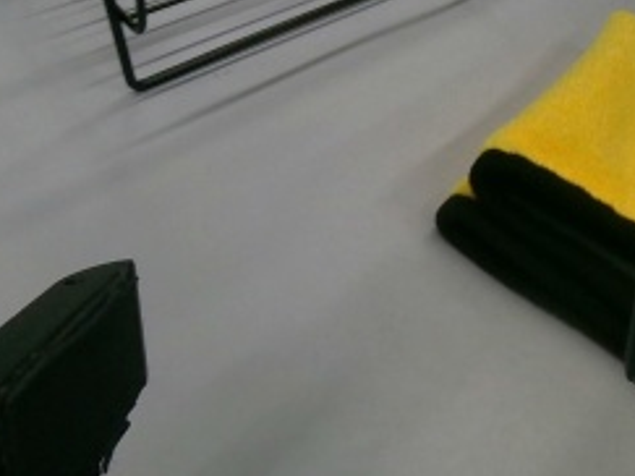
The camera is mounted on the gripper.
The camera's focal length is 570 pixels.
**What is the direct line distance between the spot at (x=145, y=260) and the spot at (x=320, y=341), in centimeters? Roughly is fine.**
6 cm

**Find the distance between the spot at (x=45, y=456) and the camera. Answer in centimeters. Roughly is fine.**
7 cm

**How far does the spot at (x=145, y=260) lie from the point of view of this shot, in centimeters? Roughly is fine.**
19 cm

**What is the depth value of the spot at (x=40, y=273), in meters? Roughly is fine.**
0.18 m

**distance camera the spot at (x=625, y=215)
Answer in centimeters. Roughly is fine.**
19 cm

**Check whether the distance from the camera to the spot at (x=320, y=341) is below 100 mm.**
no

